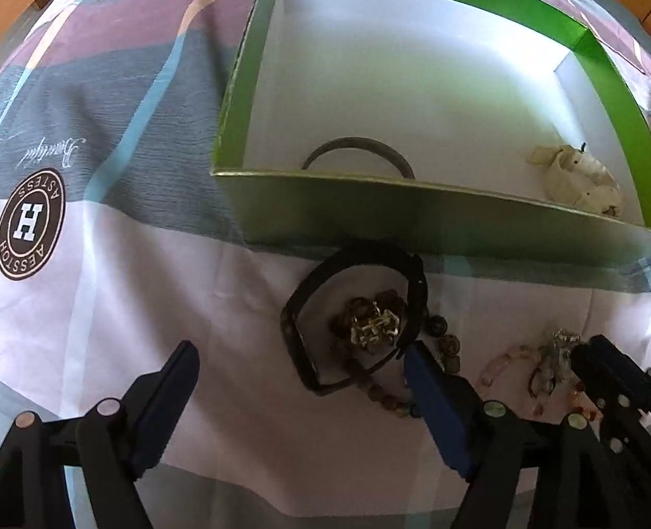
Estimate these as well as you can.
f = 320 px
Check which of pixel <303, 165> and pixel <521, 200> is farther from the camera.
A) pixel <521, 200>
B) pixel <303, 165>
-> B
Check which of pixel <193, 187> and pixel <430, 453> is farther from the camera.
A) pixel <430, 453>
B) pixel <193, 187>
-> B
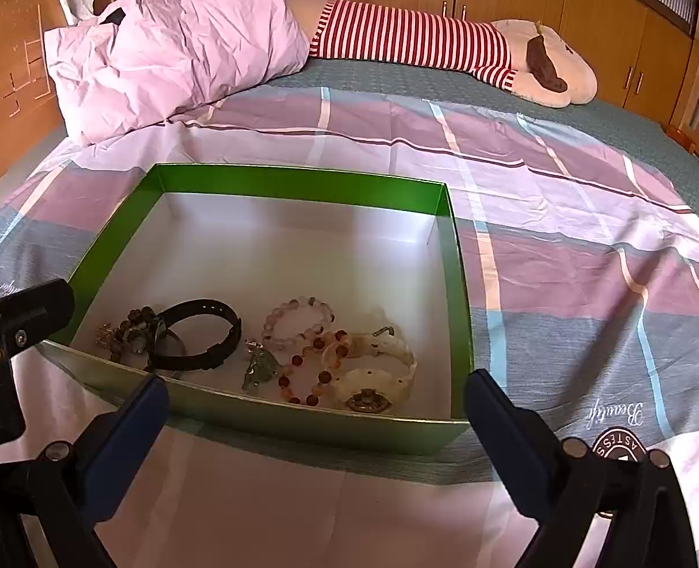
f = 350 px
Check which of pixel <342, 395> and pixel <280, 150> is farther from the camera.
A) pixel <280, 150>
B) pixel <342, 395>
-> A
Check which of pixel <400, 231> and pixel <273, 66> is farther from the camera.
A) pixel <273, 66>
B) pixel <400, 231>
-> A
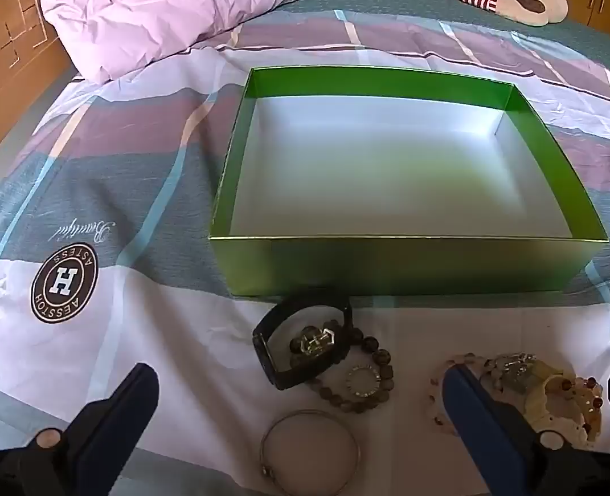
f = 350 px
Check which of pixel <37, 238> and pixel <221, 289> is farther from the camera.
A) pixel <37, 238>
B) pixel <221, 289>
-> A
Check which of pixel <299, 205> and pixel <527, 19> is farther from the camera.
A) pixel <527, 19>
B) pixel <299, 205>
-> A
